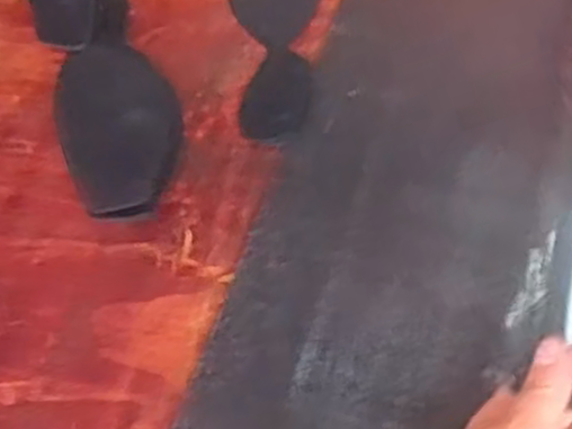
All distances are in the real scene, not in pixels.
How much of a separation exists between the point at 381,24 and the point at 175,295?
8.56 inches

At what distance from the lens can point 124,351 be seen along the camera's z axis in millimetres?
496

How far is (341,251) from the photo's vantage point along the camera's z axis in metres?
0.501

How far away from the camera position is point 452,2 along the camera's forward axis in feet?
1.874

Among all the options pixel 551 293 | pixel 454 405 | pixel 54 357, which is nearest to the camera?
pixel 551 293

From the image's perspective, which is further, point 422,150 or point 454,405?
point 422,150

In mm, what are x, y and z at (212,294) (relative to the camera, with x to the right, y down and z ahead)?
(-40, 44, 507)

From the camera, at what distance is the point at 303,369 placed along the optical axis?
0.471m

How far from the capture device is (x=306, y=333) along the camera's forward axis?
1.577 ft

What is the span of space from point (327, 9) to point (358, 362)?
9.63 inches

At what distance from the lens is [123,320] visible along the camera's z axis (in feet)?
1.661

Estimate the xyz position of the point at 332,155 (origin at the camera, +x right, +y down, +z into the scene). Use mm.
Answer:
(28, -35, 532)

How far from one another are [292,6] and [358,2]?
0.044 metres

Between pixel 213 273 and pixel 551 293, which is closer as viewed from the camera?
pixel 551 293

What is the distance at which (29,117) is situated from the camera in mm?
583

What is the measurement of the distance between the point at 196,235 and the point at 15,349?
11.3cm

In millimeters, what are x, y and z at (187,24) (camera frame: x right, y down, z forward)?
(-64, -126, 605)

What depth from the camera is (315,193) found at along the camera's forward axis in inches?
20.56

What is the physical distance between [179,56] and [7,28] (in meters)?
0.117

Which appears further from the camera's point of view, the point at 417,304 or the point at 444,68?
the point at 444,68

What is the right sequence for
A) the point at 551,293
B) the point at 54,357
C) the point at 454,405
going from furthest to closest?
the point at 54,357, the point at 454,405, the point at 551,293

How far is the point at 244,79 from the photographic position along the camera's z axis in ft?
1.889

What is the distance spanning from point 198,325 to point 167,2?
0.772 feet
